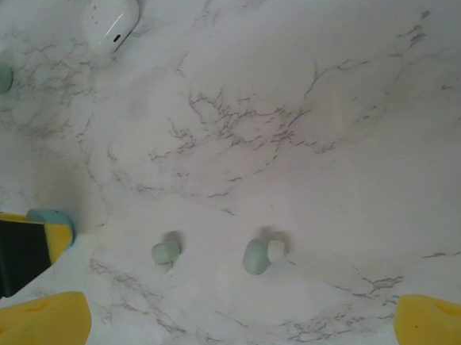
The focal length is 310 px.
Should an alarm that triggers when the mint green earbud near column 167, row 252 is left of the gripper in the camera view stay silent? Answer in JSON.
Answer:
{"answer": "no"}
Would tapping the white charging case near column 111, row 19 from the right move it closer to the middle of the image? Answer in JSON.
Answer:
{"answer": "no"}
